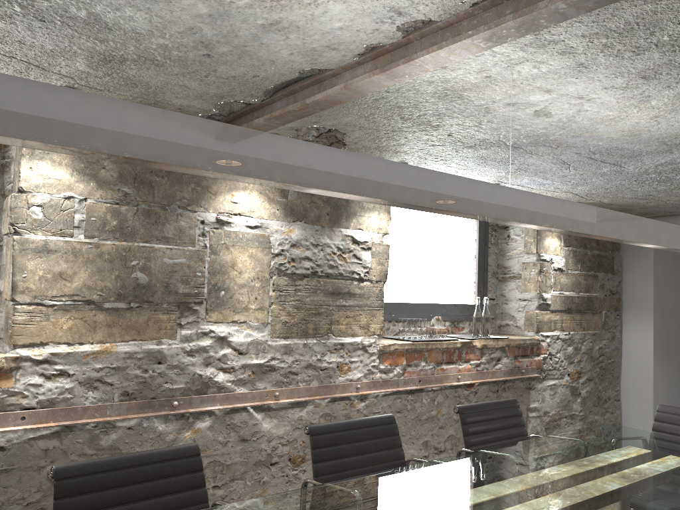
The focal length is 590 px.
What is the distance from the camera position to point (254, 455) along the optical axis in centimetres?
305

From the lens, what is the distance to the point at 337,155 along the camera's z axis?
1.50 m

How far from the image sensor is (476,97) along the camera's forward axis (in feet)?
7.56

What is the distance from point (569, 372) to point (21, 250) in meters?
4.18

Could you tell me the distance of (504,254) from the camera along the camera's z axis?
492 centimetres

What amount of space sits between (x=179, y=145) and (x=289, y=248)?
1.97m

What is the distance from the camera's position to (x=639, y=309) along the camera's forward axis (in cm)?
536

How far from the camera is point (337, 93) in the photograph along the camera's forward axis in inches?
80.4

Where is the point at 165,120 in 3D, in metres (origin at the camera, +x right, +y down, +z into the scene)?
(-0.36, -0.28, 1.22)

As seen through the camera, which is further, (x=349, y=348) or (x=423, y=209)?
(x=349, y=348)

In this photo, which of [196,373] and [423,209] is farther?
[196,373]

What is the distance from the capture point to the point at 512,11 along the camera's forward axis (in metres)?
1.51

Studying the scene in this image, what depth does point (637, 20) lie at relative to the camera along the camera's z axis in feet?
5.32

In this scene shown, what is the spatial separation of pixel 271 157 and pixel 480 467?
157cm

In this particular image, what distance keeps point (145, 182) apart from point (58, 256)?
20.1 inches

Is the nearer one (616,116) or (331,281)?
(616,116)

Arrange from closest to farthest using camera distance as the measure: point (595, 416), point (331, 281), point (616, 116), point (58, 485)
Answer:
point (58, 485) → point (616, 116) → point (331, 281) → point (595, 416)

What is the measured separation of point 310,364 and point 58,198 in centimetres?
154

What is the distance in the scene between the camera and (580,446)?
2686mm

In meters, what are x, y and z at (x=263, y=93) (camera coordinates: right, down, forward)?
(-0.31, -0.64, 2.34)

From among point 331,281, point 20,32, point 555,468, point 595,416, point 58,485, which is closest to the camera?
point 58,485

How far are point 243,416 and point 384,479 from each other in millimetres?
1112

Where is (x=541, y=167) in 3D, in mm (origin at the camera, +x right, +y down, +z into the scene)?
(1191, -516, 3481)
